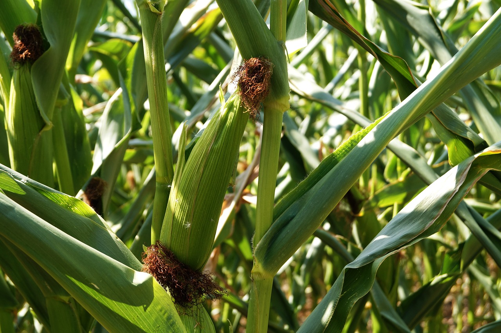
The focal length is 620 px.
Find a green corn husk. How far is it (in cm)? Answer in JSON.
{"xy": [203, 186], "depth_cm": 68.2}
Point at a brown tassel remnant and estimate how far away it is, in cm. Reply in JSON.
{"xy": [180, 279], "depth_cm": 69.4}
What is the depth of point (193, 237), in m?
0.688
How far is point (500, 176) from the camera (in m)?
0.868
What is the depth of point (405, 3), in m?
0.933
